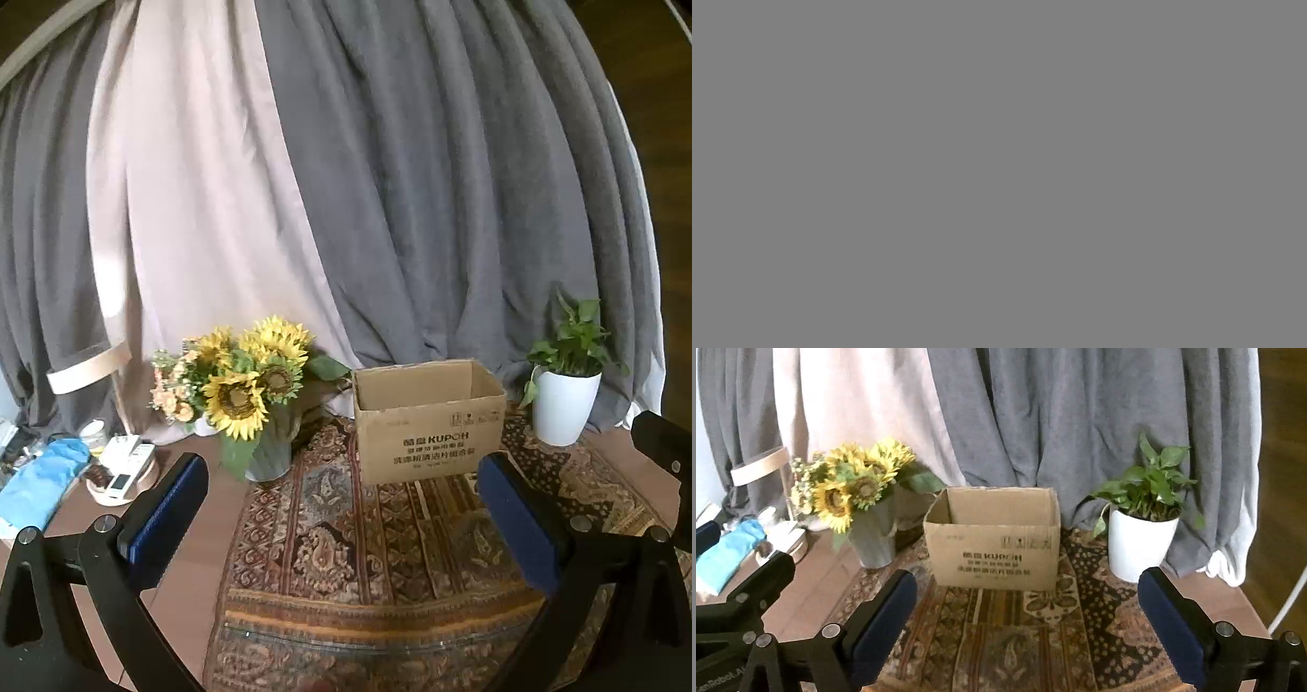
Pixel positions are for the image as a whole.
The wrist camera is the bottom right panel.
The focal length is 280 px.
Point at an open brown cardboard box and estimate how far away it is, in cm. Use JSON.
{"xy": [993, 540], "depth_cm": 44.3}
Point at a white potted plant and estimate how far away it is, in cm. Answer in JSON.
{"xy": [1146, 525], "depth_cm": 43.2}
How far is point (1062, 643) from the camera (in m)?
0.38
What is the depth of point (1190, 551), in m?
0.49
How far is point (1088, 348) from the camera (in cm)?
49.6
